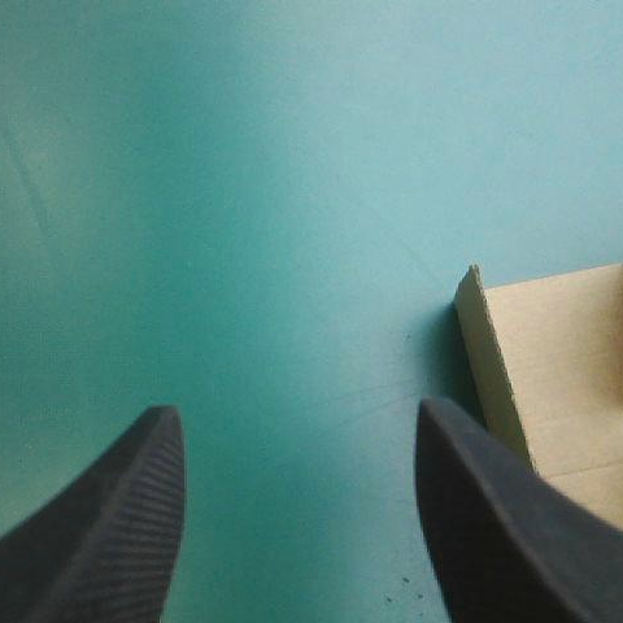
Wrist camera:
Query: would 500 mm of forward travel leave the gripper short of the box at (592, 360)
[1] No
[2] Yes
Result: 1
Query: My fingers vs the box: how far apart, left to right?
[1] left 175 mm
[2] right 175 mm
Result: 2
